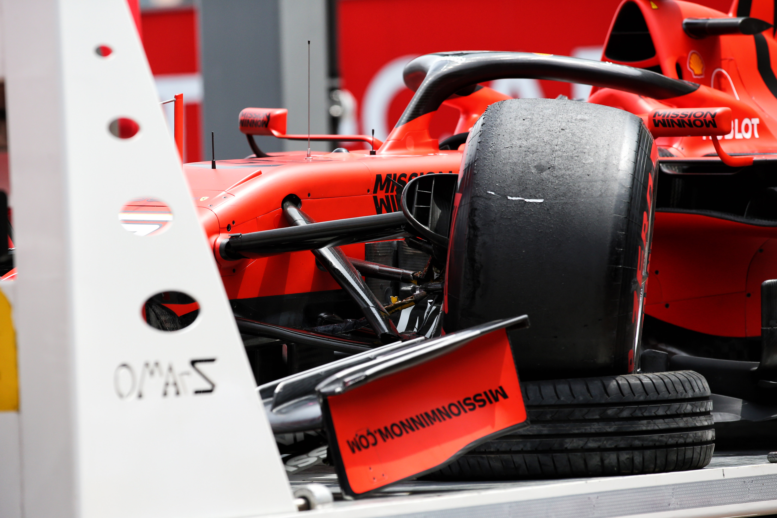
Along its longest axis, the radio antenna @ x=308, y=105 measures 1 ft.
